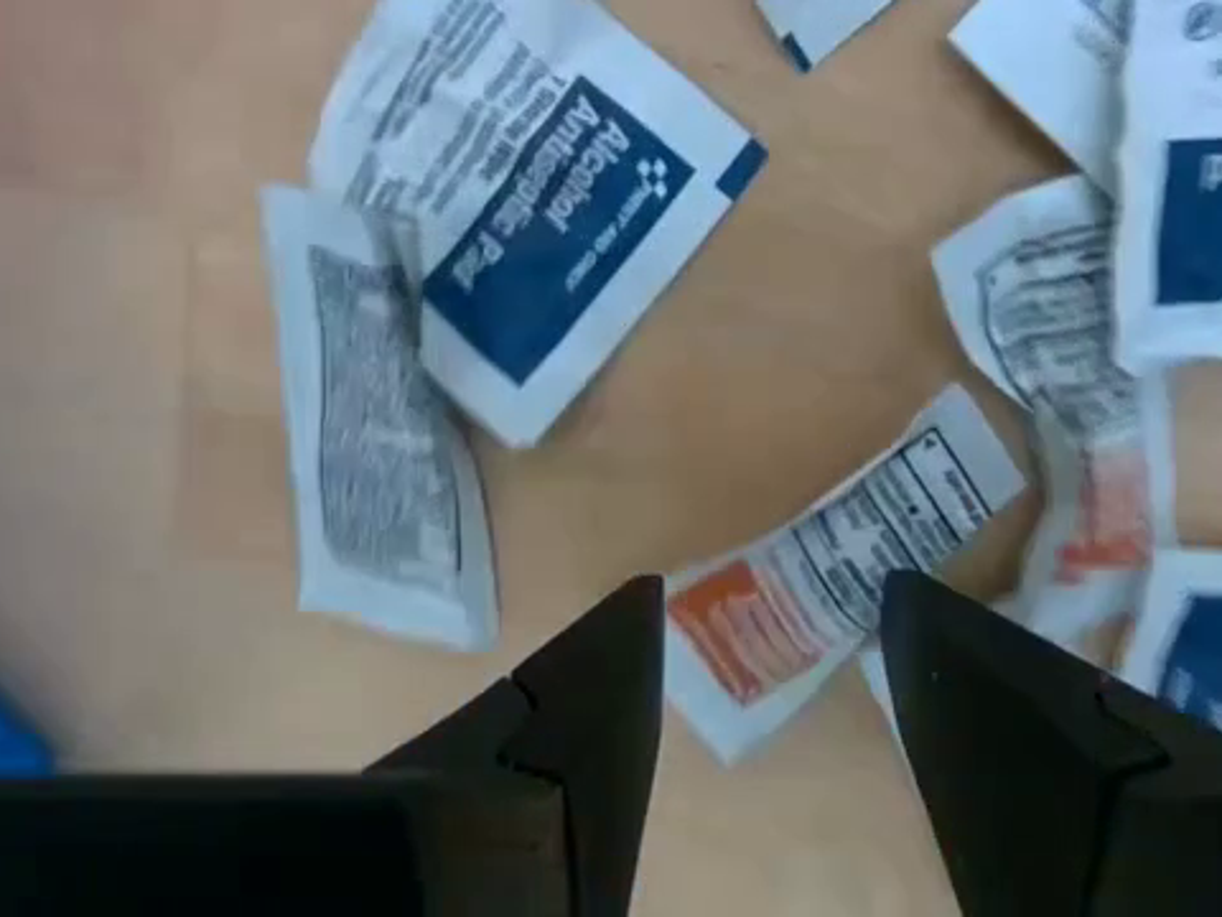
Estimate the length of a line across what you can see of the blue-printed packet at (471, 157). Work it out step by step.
Real size ≈ 4.8 cm
Opposite edges: (352, 57), (648, 305)
Size in the image = √((648 - 352)² + (305 - 57)²) = 386 px
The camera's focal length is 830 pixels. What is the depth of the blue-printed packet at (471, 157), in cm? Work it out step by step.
Depth = focal length · real size / size in the image = 830 · 4.8 / 386 = 10.3 cm
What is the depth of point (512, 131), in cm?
10.3
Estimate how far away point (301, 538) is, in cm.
12.1
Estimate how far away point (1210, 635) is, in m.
0.12
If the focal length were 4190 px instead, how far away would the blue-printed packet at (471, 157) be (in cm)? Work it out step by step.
Depth = focal length · real size / size in the image = 4190 · 4.8 / 386 = 52.1 cm
